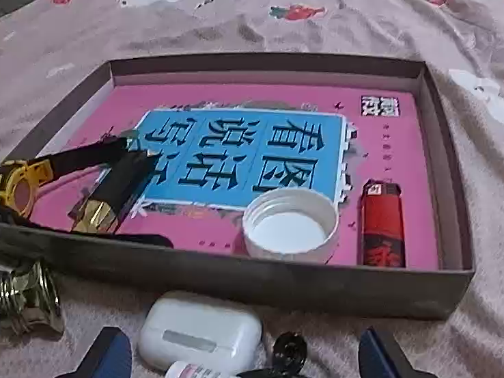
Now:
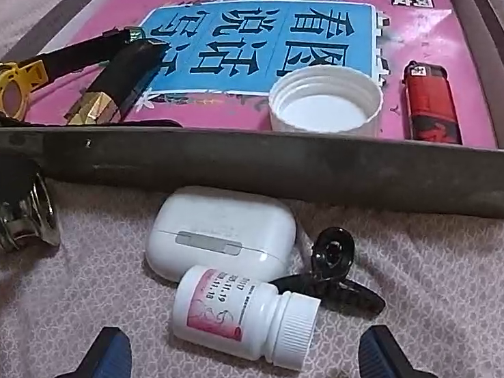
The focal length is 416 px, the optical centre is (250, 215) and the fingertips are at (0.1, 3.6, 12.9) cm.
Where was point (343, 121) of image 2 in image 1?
[305, 239]
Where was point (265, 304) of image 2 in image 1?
out of view
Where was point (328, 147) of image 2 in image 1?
[288, 268]
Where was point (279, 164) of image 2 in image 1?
[249, 277]
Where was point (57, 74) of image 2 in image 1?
[61, 173]
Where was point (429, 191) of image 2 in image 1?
[374, 301]
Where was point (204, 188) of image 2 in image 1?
[187, 293]
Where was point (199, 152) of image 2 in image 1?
[183, 266]
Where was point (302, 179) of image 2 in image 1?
[268, 289]
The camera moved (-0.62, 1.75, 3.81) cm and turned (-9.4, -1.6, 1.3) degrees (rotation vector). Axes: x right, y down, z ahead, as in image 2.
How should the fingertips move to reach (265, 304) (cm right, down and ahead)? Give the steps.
Match in image 1: out of view, so can't triangulate
Estimated depth ≈ 12.9 cm
Right of the camera = (x - centre x) * depth / focal length = (265 - 250) * 12.9 / 416 = 0.5 cm
Down from the camera = (y - centre y) * depth / focal length = (304 - 215) * 12.9 / 416 = 2.8 cm
From the fingertips = (right, down, depth) - fingertips = (0.5, 2.8, 12.9) - (0.1, 3.6, 12.9) = (0.4, -0.8, 0.0) cm
Between the fingers? yes
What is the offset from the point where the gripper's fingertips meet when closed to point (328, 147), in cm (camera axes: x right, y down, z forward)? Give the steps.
Match in image 1: (288, 268)
Lens distortion: small
With the camera's turn undone = (288, 268) rotated by (9.4, 1.6, -1.3) degrees = (300, 199)
Parallax in y = 199 - 147 = 52 px
Pixels from centre = 199 - 215 = -16 px
Depth = (focal length * move down - pixels from centre * move ahead) / parallax = (416 * 1.75 - (-16) * 3.81) / 52 = (728 - (-60.96)) / 52 = 788.96 / 52 = 15.2 cm
Right of the camera = (x - centre x) * depth / focal length = (328 - 250) * 15.2 / 416 = 2.8 cm
Down from the camera = (y - centre y) * depth / focal length = (147 - 215) * 15.2 / 416 = -2.5 cm
From the fingertips = (right, down, depth) - fingertips = (2.8, -2.5, 15.2) - (0.1, 3.6, 12.9) = (2.7, -6.1, 2.3) cm
Between the fingers? no
